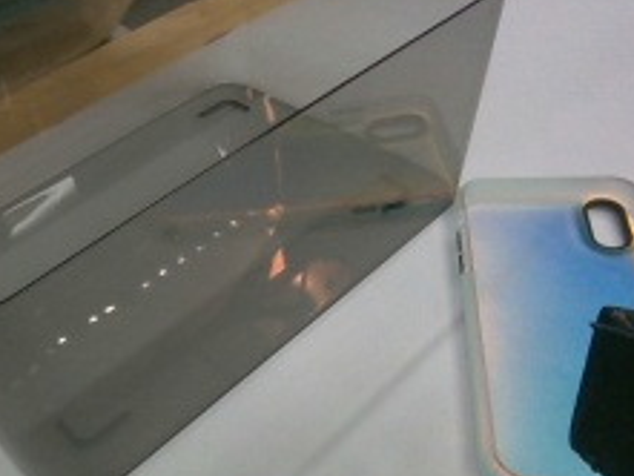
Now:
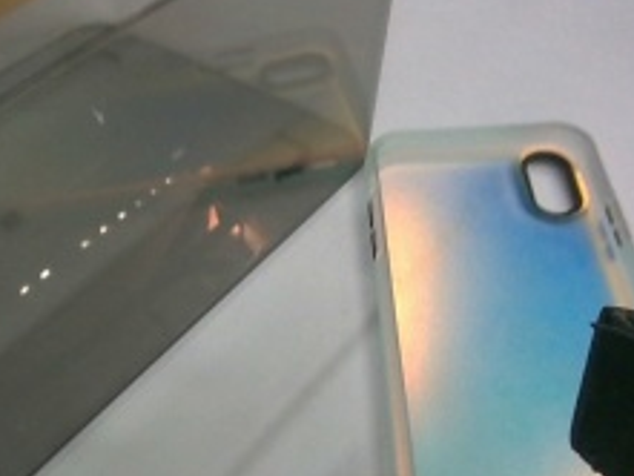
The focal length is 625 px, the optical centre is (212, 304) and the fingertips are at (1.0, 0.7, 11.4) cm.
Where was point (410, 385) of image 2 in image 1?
[489, 366]
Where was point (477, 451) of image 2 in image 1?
[541, 414]
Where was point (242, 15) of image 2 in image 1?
[353, 82]
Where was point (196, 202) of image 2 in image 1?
[315, 225]
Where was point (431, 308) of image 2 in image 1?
[506, 313]
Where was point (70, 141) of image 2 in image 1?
[204, 173]
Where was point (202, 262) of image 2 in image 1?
[320, 271]
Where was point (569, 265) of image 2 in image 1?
[619, 287]
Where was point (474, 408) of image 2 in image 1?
[539, 385]
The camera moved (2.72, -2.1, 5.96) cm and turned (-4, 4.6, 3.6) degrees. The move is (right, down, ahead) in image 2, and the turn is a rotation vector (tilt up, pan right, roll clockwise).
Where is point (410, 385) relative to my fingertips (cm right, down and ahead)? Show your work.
In image 1: (489, 366)
Lens distortion: small
Without the rotation = (489, 366) rotated by (4, -4.6, -3.6) degrees = (432, 306)
Parallax in y = 306 - 385 = -79 px
Pixels from centre = 306 - 304 = 2 px
Depth = (focal length × move down - pixels from centre × move ahead) / parallax = (625 × (-2.1) - 2 × 5.96) / (-79) = (-1312.5 - 11.92) / (-79) = -1324.42 / (-79) = 16.8 cm
Right of the camera = (x - centre x) × depth / focal length = (410 - 212) × 16.8 / 625 = 5.3 cm
Down from the camera = (y - centre y) × depth / focal length = (385 - 304) × 16.8 / 625 = 2.2 cm
Offset = (right, down, depth) - fingertips = (5.3, 2.2, 16.8) - (1.0, 0.7, 11.4) = (4.3, 1.5, 5.4) cm
If I closed now, would that point be between the fingertips? no
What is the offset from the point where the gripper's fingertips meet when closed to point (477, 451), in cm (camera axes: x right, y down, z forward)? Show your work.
In image 1: (541, 414)
Lens distortion: small
Without the rotation = (541, 414) rotated by (4, -4.6, -3.6) degrees = (482, 348)
Parallax in y = 348 - 451 = -103 px
Pixels from centre = 348 - 304 = 44 px
Depth = (focal length × move down - pixels from centre × move ahead) / parallax = (625 × (-2.1) - 44 × 5.96) / (-103) = (-1312.5 - 262.24) / (-103) = -1574.74 / (-103) = 15.3 cm
Right of the camera = (x - centre x) × depth / focal length = (477 - 212) × 15.3 / 625 = 6.5 cm
Down from the camera = (y - centre y) × depth / focal length = (451 - 304) × 15.3 / 625 = 3.6 cm
Offset = (right, down, depth) - fingertips = (6.5, 3.6, 15.3) - (1.0, 0.7, 11.4) = (5.5, 2.9, 3.9) cm
If I closed now, would that point be between the fingertips? no
